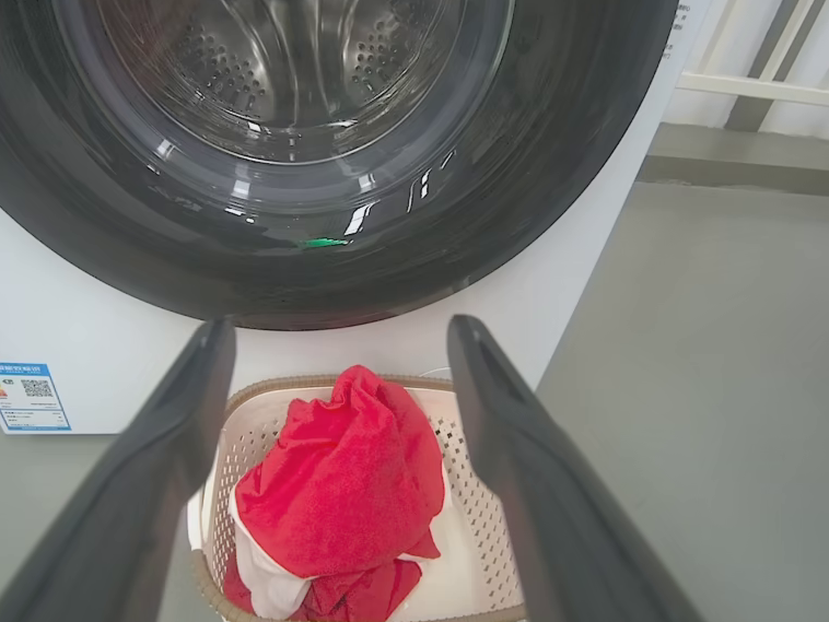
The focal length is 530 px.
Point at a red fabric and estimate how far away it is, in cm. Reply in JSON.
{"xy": [337, 496], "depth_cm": 44.5}
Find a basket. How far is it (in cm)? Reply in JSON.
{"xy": [255, 414], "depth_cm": 53.7}
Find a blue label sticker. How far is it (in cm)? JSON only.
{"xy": [21, 387], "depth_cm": 56.1}
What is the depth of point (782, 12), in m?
1.288
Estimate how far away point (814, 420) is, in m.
0.856
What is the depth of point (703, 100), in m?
1.445
